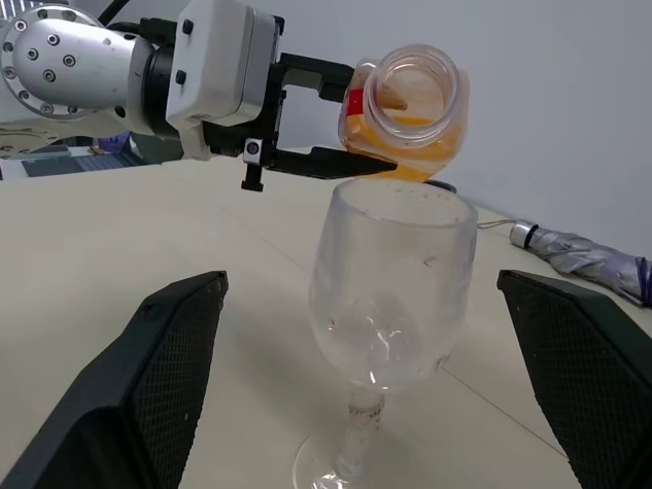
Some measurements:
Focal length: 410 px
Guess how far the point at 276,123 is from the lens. It's 21.2 centimetres away.
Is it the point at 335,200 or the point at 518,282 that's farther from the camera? The point at 335,200 lies farther out.
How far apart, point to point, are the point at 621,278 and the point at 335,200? The distance is about 46.4 centimetres.
